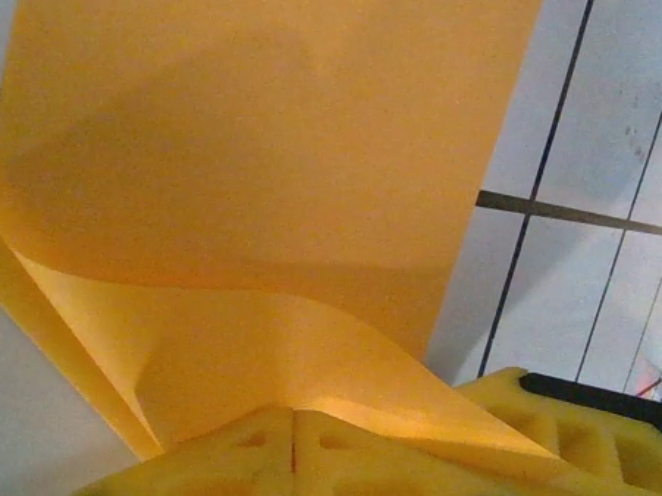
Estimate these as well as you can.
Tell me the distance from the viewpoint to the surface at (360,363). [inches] I'd say 4.3 in.
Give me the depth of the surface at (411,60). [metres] Its depth is about 0.104 m.
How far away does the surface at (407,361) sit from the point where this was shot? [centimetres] Depth: 12.1 cm.
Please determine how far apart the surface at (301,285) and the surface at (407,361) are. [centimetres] Best guess: 3.4 cm.
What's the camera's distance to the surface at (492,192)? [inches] The camera is 5.6 in from the surface at (492,192).
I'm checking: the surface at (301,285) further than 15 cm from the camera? No
